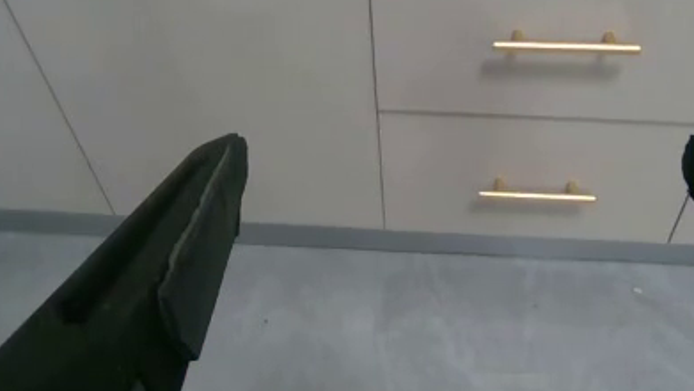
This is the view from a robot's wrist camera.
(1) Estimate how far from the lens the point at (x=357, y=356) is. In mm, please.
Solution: The depth is 803 mm.
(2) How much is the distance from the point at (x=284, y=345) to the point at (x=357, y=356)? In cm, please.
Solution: About 10.2 cm, straight-line.
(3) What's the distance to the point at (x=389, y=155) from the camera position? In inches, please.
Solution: I'd estimate 30.5 in.
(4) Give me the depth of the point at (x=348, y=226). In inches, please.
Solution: 35.9 in, roughly.
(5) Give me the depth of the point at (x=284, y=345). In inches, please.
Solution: It's roughly 32.5 in from the lens.
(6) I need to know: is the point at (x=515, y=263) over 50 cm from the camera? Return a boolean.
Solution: true
